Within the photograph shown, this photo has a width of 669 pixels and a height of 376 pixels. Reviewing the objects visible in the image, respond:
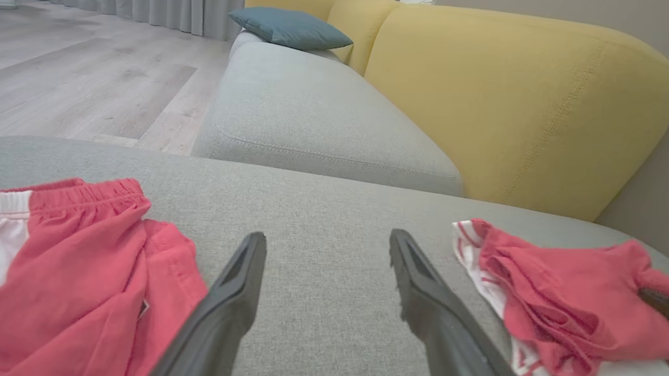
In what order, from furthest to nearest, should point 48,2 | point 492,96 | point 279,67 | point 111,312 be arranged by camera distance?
point 48,2 → point 279,67 → point 492,96 → point 111,312

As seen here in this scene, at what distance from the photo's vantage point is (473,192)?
2.386ft

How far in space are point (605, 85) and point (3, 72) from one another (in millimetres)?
2057

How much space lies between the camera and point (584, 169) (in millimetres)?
634

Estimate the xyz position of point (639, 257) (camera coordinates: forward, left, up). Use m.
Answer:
(0.296, -0.296, -0.067)

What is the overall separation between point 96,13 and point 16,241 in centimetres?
381.5

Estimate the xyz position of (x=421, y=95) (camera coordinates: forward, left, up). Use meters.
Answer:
(1.024, -0.273, 0.290)

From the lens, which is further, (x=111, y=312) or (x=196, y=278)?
(x=196, y=278)

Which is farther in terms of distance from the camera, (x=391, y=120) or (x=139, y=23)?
(x=139, y=23)

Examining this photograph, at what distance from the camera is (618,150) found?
24.54 inches

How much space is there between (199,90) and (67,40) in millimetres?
1020

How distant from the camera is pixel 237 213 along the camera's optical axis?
0.28m

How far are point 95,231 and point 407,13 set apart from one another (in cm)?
139.5

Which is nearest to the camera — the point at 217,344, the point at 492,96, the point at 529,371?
the point at 217,344

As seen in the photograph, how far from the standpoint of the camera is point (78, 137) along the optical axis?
1009 mm

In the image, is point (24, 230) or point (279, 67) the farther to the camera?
point (279, 67)

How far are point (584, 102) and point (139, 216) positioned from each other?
27.60 inches

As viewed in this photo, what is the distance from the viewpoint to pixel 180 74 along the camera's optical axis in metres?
1.92

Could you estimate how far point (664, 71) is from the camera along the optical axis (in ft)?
1.90

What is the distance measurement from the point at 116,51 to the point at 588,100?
2401 mm

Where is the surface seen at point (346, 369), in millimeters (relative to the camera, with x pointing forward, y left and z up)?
(180, -7, -109)

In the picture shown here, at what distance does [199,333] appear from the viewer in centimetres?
6.3

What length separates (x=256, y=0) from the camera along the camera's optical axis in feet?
8.25
